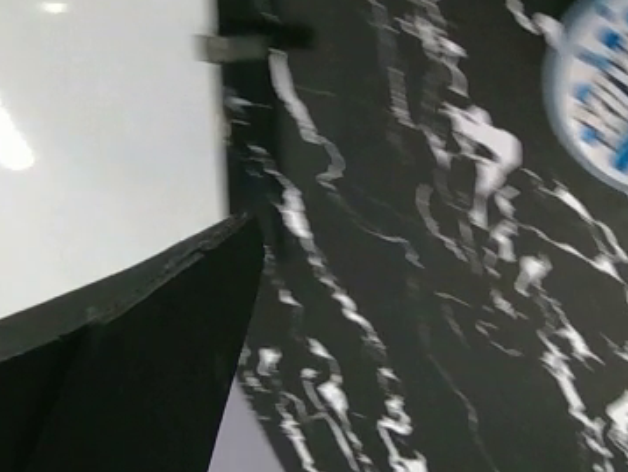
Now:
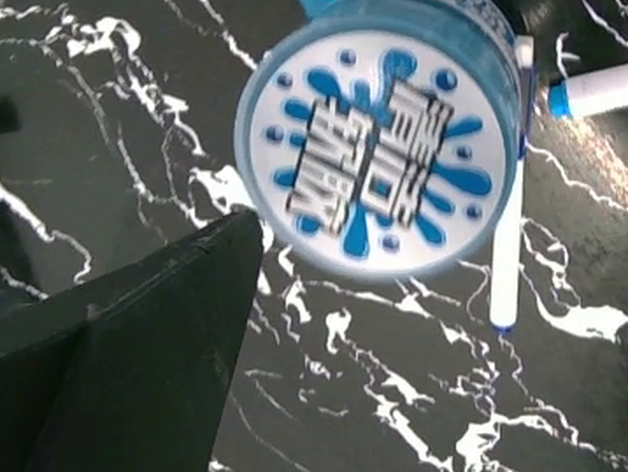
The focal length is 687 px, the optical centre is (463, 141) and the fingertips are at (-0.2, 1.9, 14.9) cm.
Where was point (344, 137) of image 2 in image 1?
out of view
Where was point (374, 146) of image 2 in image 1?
out of view
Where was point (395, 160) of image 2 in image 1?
out of view
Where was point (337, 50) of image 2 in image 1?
out of view
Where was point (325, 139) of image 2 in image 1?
[624, 67]
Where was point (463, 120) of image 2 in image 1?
out of view
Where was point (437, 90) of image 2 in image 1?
out of view
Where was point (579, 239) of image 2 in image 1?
out of view
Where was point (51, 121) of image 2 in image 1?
[342, 45]
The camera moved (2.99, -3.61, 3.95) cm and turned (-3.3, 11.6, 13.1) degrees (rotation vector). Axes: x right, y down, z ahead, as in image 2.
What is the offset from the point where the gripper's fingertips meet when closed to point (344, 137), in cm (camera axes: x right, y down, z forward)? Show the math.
Match in image 1: out of view, so can't triangulate
Depth ≈ 15.2 cm
Right of the camera = (x − centre x) × depth ÷ focal length = (344 − 463) × 15.2 ÷ 687 = -2.6 cm
Down from the camera = (y − centre y) × depth ÷ focal length = (137 − 141) × 15.2 ÷ 687 = -0.1 cm
Offset = (right, down, depth) − fingertips = (-2.6, -0.1, 15.2) − (-0.2, 1.9, 14.9) = (-2.4, -2.0, 0.3) cm
If I closed now, would that point be between the fingertips? no
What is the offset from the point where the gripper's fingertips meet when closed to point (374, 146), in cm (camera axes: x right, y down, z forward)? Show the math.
Match in image 1: out of view, so can't triangulate
Depth ≈ 15.2 cm
Right of the camera = (x − centre x) × depth ÷ focal length = (374 − 463) × 15.2 ÷ 687 = -2.0 cm
Down from the camera = (y − centre y) × depth ÷ focal length = (146 − 141) × 15.2 ÷ 687 = 0.1 cm
Offset = (right, down, depth) − fingertips = (-2.0, 0.1, 15.2) − (-0.2, 1.9, 14.9) = (-1.8, -1.8, 0.3) cm
If I closed now, would that point be between the fingertips? no
